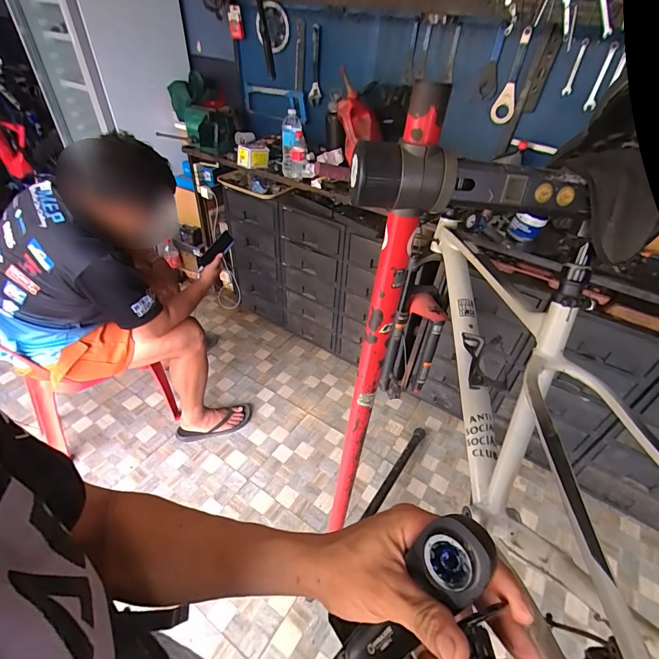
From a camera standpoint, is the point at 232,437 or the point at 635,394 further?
the point at 232,437

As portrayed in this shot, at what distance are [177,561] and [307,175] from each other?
145.3 centimetres

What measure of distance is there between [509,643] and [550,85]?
4.868ft

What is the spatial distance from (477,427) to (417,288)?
0.579 metres

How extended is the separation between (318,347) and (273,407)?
453 millimetres

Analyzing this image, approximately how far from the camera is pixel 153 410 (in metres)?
1.664

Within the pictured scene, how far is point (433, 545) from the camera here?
0.760 ft

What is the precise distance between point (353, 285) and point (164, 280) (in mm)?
770

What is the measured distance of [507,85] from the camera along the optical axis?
1.250 metres

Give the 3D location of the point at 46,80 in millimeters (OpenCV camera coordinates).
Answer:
(-1392, -1226, 1831)

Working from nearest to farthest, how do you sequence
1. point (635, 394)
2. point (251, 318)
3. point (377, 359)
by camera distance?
point (377, 359) < point (635, 394) < point (251, 318)

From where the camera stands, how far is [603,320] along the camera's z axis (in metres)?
1.119

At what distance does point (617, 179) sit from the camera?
1.403ft

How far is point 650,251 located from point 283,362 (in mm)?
1515

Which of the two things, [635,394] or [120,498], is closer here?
[120,498]

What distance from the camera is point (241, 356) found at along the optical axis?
193.8cm

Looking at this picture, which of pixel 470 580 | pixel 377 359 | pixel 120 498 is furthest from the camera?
pixel 377 359

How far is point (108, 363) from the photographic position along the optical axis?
119.8 cm

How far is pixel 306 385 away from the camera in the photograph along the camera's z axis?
180.9 centimetres

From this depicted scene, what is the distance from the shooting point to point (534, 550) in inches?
23.94

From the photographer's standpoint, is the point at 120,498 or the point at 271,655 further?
the point at 271,655

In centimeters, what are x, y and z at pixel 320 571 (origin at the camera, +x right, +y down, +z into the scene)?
(-0.7, 17.2, 26.5)

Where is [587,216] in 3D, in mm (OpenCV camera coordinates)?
(304, -133, 439)
